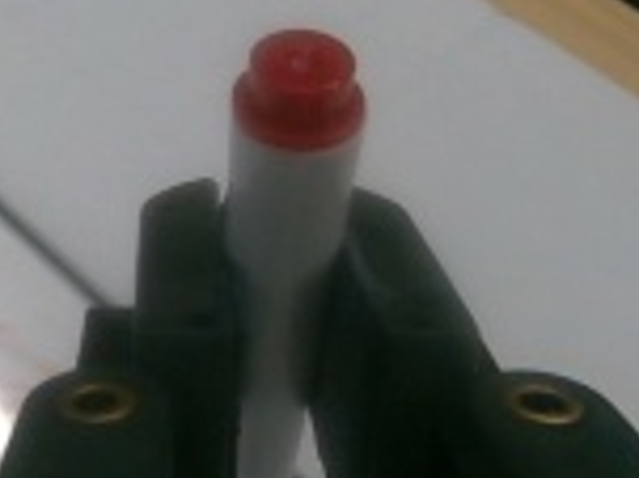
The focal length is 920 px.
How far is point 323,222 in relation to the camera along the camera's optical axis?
0.286ft

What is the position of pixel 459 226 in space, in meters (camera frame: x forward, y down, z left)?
(0.256, -0.003, -0.036)

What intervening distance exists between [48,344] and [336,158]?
11.9cm

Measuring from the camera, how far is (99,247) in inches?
8.23

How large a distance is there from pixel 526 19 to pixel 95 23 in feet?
0.607

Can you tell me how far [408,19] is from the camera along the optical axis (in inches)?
12.52

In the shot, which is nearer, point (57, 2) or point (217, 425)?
point (217, 425)

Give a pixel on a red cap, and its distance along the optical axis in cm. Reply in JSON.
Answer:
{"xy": [298, 99], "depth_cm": 7.8}

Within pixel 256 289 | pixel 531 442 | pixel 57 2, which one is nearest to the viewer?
pixel 531 442

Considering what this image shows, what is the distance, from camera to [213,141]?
246 millimetres

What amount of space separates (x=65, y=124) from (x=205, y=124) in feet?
0.127

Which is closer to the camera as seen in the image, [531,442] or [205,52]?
[531,442]

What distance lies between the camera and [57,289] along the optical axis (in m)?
0.193

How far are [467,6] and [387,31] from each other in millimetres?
43

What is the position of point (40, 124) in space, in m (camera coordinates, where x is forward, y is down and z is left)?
(0.229, -0.029, 0.072)

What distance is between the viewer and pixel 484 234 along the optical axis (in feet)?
0.843

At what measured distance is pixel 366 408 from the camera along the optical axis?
0.262 ft

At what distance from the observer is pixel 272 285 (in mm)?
90
